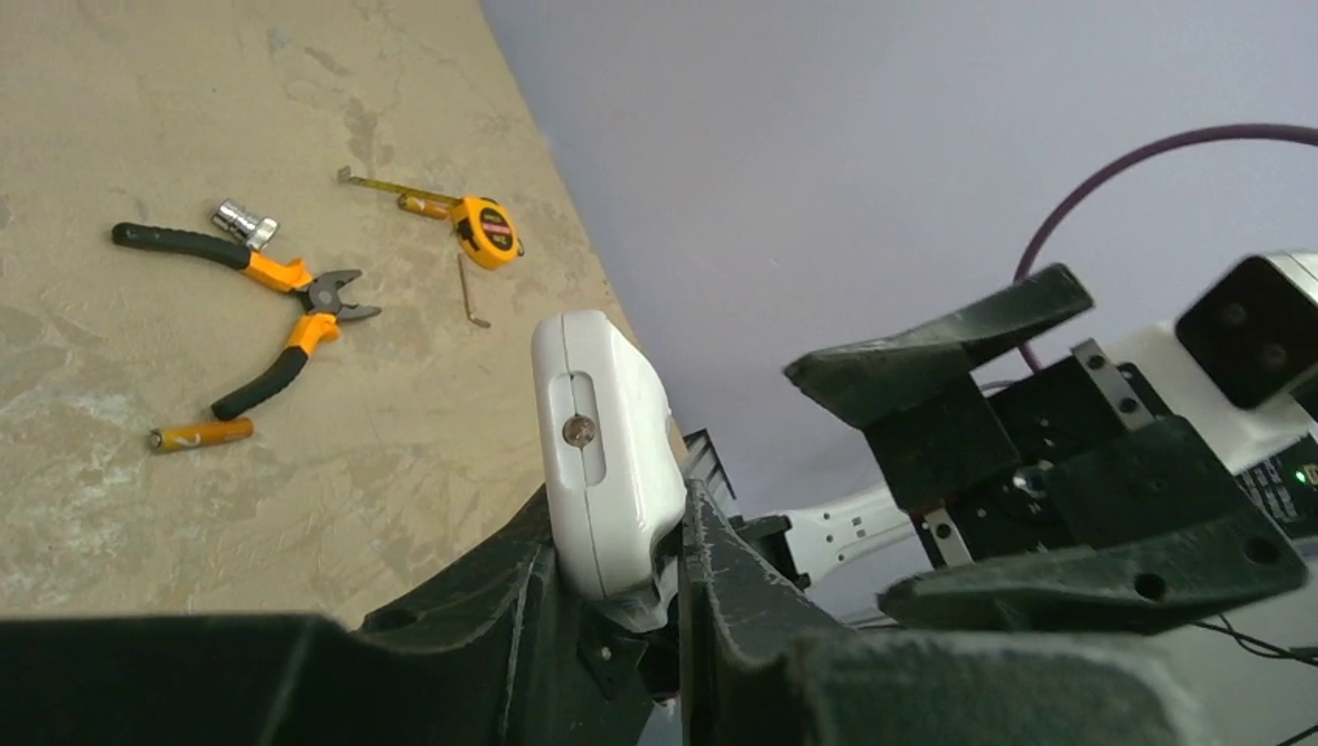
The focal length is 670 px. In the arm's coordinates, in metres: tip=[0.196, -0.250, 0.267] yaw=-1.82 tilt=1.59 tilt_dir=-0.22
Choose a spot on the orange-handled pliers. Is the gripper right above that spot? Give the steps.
Orange-handled pliers: pixel (277, 272)
Spot straight below the gripper: (81, 702)
Offset right in the picture ~ -0.030 m, ignoring height (the point only appears right of the landing spot because of the viewpoint)
Offset up in the picture ~ 0.215 m
Picture right, in the arm's axes = (cos(yaw), sin(yaw)) = (cos(-1.82), sin(-1.82)) = (-0.247, -0.969)
Picture up, in the arm's axes = (-sin(yaw), cos(yaw)) = (0.969, -0.247)
Move = offset right * picture right + offset up * picture up = -0.030 * (-0.247, -0.969) + 0.215 * (0.969, -0.247) = (0.216, -0.024) m
Goal = tip + move = (0.196, -0.250) + (0.216, -0.024) = (0.412, -0.274) m
Length of the move = sqrt(0.216**2 + (-0.024)**2) = 0.217 m
Lined up (within 0.02 m)? 0.217 >= 0.02, so no
